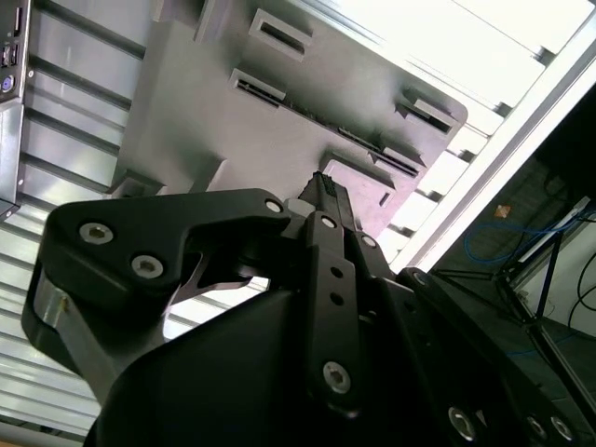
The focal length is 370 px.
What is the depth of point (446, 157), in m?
0.28
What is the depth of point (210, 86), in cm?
25.3
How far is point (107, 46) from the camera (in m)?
0.25
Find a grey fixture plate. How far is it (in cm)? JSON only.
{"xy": [199, 135], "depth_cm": 27.2}
